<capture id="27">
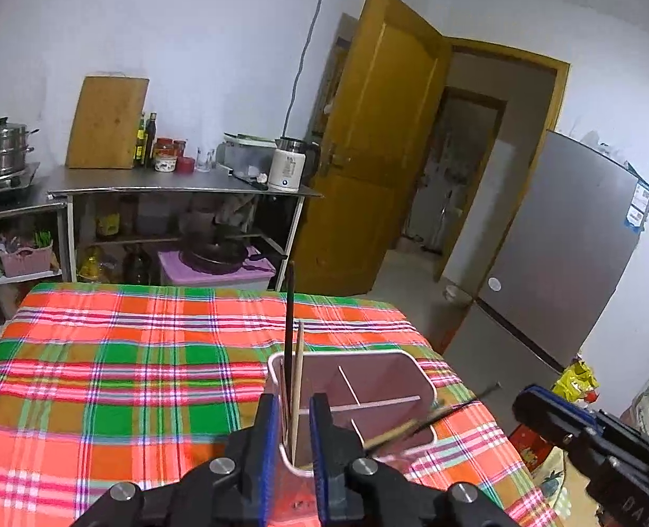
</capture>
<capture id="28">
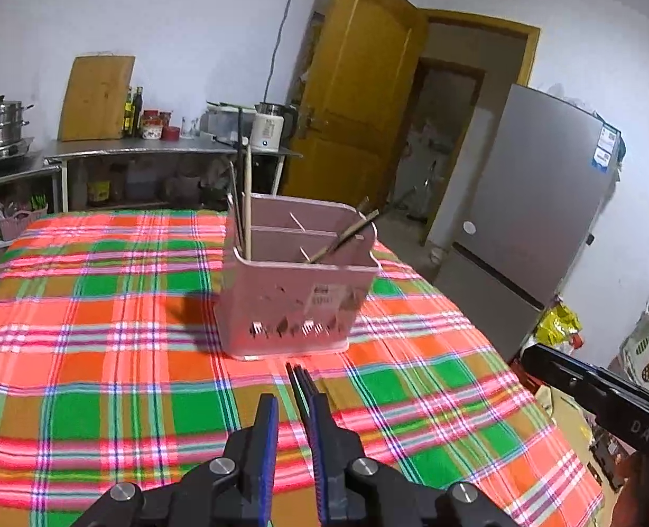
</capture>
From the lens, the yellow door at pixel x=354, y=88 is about 172 centimetres away.
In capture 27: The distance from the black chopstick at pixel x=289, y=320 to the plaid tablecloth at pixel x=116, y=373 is 27 centimetres.
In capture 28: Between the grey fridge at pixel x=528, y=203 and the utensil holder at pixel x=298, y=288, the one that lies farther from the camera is the grey fridge.
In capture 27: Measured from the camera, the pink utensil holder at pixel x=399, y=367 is 31 centimetres away.
